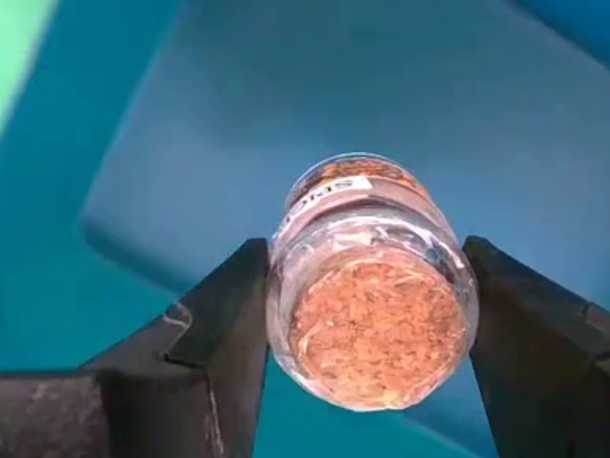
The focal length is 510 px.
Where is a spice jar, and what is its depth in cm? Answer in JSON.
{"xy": [370, 306], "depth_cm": 8.8}
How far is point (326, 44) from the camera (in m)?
0.191
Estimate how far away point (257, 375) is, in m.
0.085
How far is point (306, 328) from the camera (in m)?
0.089
